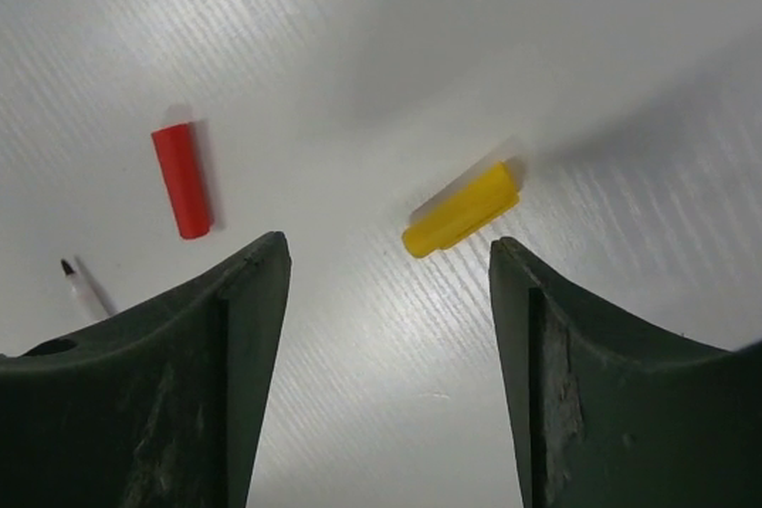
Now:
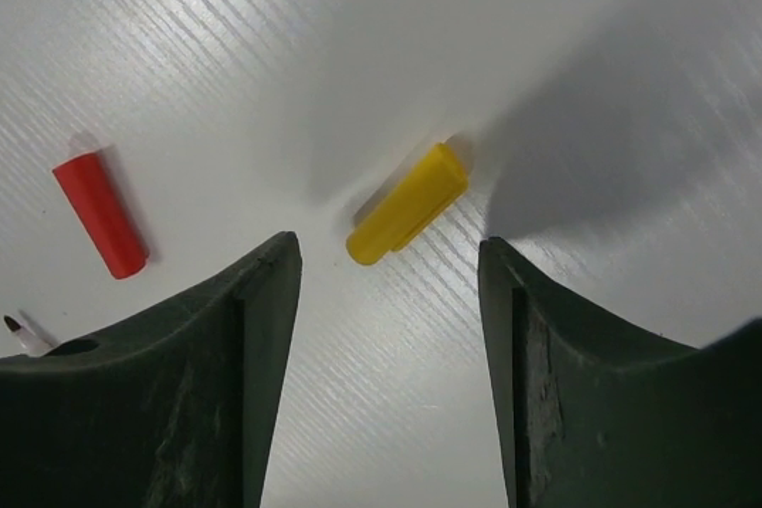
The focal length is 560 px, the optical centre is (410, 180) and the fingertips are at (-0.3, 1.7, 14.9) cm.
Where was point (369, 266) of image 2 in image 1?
[418, 259]
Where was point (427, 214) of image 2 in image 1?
[477, 222]
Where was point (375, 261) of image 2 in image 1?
[424, 256]
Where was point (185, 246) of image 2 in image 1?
[247, 217]
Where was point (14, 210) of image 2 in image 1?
[97, 164]
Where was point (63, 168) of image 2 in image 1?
[160, 133]
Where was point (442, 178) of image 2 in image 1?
[496, 193]
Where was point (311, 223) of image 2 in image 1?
[371, 213]
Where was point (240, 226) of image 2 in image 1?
[305, 206]
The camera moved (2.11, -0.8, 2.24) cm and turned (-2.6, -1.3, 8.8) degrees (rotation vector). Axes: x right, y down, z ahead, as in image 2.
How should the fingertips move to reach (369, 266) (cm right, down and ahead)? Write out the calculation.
Same point in image 1: (418, 259)
Lens distortion: small
Without the rotation = (418, 259) rotated by (2.6, 1.3, -8.8) degrees = (441, 230)
Disparity in x = 441 - 369 = 72 px
Pixels from centre = 441 - 410 = 31 px
Depth = (focal length × move right - pixels from centre × move ahead) / disparity = (560 × 2.11 - 31 × 2.24) / 72 = (1181.6 - 69.44) / 72 = 1112.16 / 72 = 15.4 cm
Right of the camera = (x - centre x) × depth / focal length = (369 - 410) × 15.4 / 560 = -1.1 cm
Down from the camera = (y - centre y) × depth / focal length = (266 - 180) × 15.4 / 560 = 2.4 cm
Offset = (right, down, depth) - fingertips = (-1.1, 2.4, 15.4) - (-0.3, 1.7, 14.9) = (-0.8, 0.7, 0.5) cm
Would the fingertips close on that exact spot? yes
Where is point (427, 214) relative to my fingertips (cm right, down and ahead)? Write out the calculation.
Same point in image 1: (477, 222)
Lens distortion: small
Without the rotation = (477, 222) rotated by (2.6, 1.3, -8.8) degrees = (493, 185)
Disparity in x = 493 - 427 = 66 px
Pixels from centre = 493 - 410 = 83 px
Depth = (focal length × move right - pixels from centre × move ahead) / disparity = (560 × 2.11 - 83 × 2.24) / 66 = (1181.6 - 185.92) / 66 = 995.68 / 66 = 15.1 cm
Right of the camera = (x - centre x) × depth / focal length = (427 - 410) × 15.1 / 560 = 0.5 cm
Down from the camera = (y - centre y) × depth / focal length = (214 - 180) × 15.1 / 560 = 0.9 cm
Offset = (right, down, depth) - fingertips = (0.5, 0.9, 15.1) - (-0.3, 1.7, 14.9) = (0.8, -0.8, 0.2) cm
Would the fingertips close on that exact spot? maybe
